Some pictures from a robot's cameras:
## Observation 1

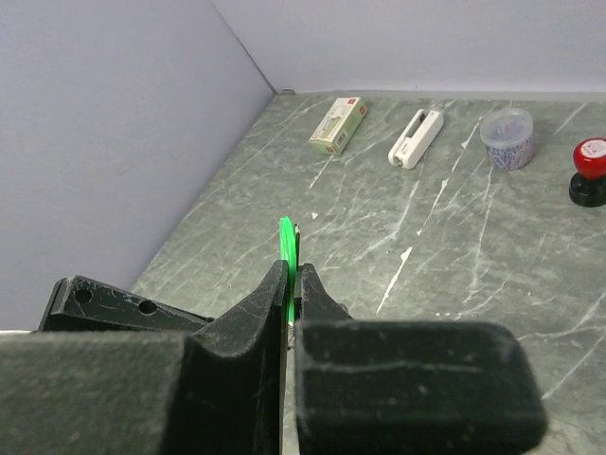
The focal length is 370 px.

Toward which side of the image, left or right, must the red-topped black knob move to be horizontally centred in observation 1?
left

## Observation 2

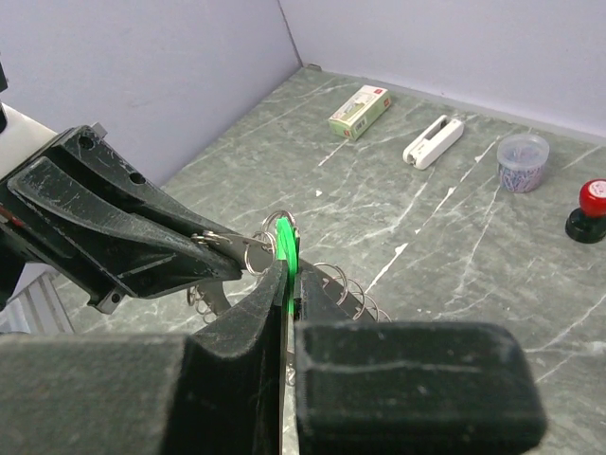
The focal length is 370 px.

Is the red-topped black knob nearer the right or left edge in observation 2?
right

